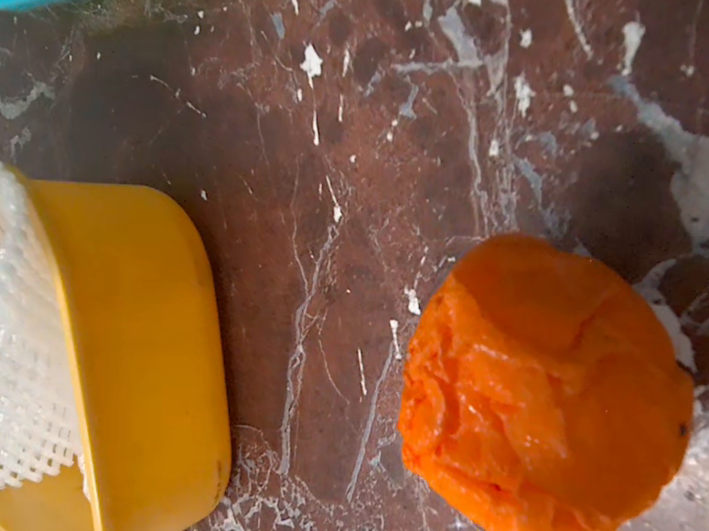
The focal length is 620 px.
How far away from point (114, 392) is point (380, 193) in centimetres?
11.5

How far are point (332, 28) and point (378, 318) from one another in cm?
8.7

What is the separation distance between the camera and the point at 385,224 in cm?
19.8

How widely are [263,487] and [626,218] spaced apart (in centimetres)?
19.2

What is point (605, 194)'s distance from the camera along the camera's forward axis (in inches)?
5.67

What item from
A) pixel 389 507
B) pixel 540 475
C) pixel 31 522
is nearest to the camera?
pixel 540 475

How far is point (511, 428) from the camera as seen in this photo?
0.361 ft

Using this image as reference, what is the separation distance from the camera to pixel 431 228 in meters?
0.185

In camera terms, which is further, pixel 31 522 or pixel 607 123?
pixel 31 522

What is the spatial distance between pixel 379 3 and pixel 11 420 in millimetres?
200

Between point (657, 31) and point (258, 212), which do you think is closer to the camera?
point (657, 31)

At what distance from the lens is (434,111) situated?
0.588ft

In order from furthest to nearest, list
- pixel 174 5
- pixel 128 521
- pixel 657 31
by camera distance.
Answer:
pixel 174 5, pixel 128 521, pixel 657 31

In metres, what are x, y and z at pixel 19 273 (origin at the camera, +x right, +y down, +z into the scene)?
(-0.103, 0.004, 0.209)

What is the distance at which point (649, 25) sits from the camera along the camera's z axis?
0.133m

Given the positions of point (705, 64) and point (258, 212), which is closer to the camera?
point (705, 64)

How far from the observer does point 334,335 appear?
0.728 feet

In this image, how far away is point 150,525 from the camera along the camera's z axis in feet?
0.806

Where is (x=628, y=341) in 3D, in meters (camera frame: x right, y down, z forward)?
(0.052, 0.013, 0.110)

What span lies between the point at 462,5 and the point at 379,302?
8.6cm

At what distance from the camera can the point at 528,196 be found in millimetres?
160

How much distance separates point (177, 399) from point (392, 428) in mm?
91

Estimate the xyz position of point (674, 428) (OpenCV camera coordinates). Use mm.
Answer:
(60, 28, 107)
